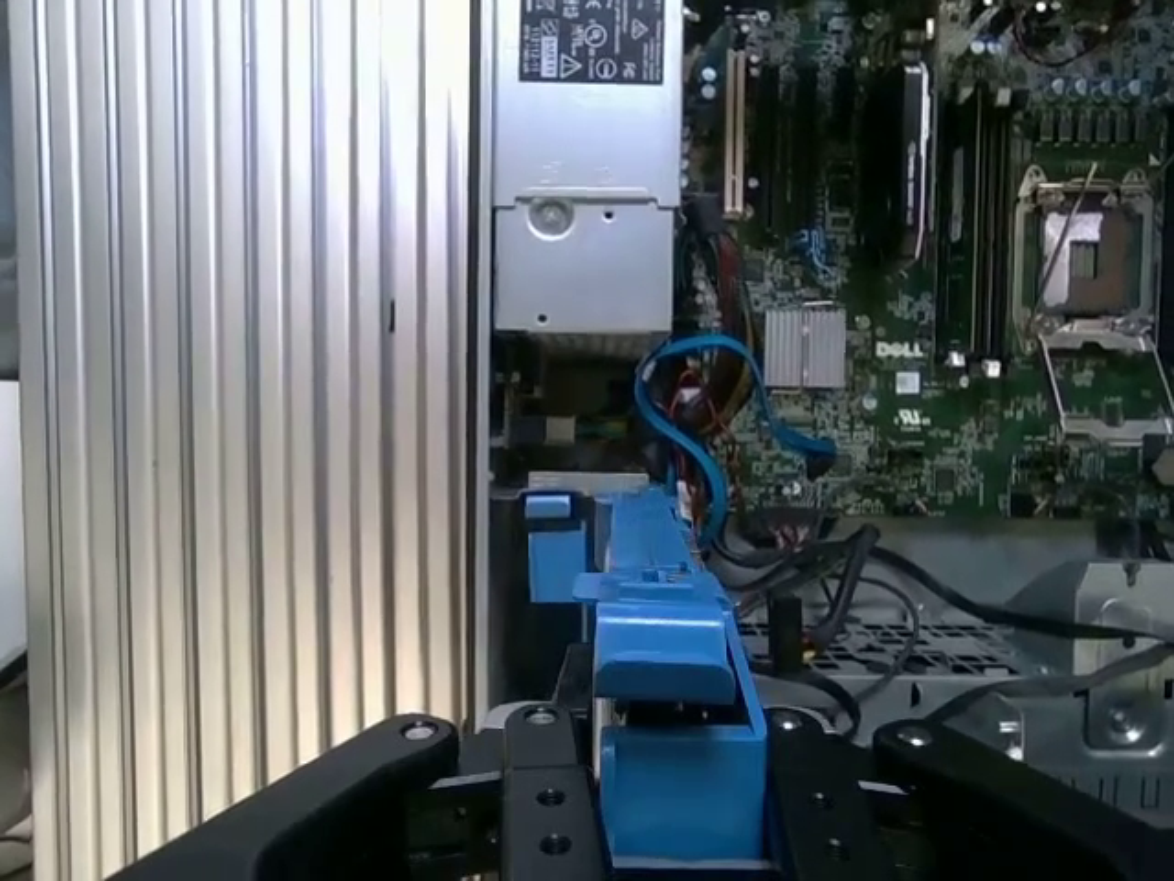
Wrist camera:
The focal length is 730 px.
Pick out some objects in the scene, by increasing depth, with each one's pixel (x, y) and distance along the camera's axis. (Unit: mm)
- black cable: [848, 590], 235 mm
- silver power supply: [587, 109], 250 mm
- black cable: [1042, 685], 288 mm
- black cable: [844, 702], 319 mm
- black cable: [910, 645], 321 mm
- green motherboard: [1011, 366], 385 mm
- blue cable: [811, 245], 387 mm
- black cable: [756, 557], 396 mm
- black cable: [767, 579], 401 mm
- black cable: [1151, 542], 402 mm
- black cable: [756, 597], 402 mm
- black cable: [886, 557], 408 mm

